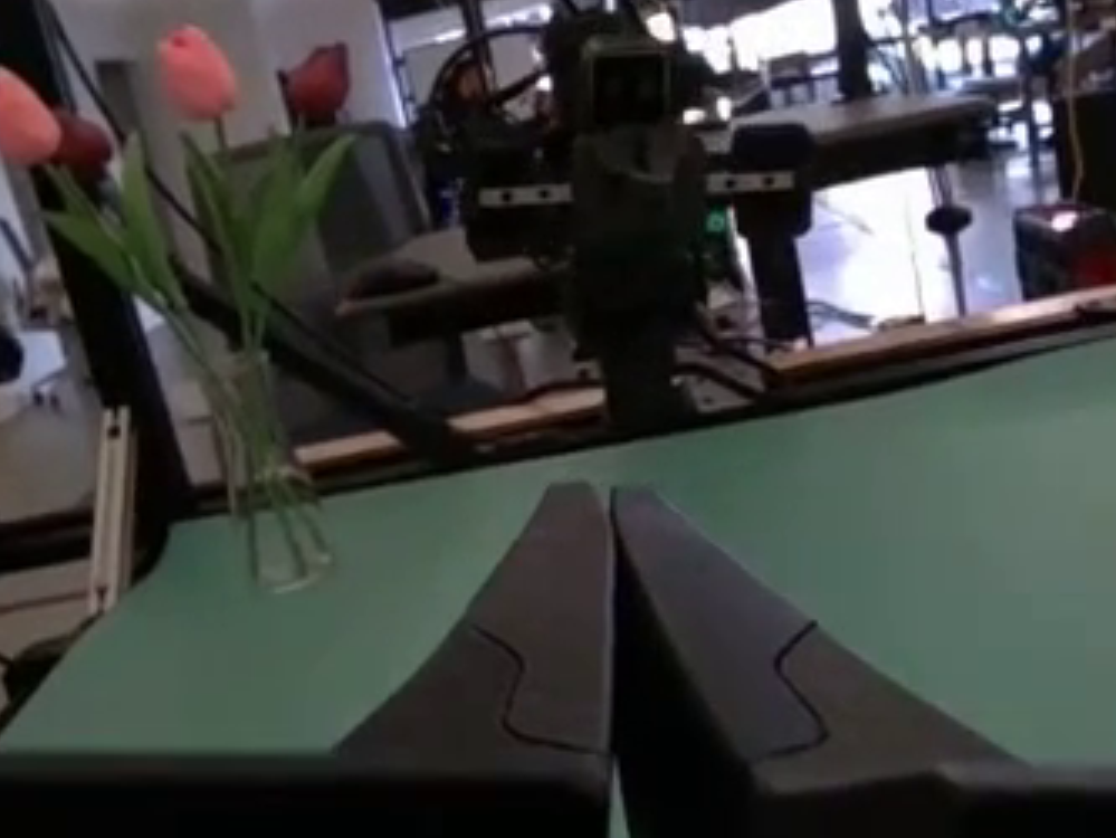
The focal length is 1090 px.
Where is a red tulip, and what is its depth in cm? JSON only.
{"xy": [196, 65], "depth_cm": 55.2}
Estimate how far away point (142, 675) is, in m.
0.579
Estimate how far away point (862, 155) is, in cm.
118.5
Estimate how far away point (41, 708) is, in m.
0.567
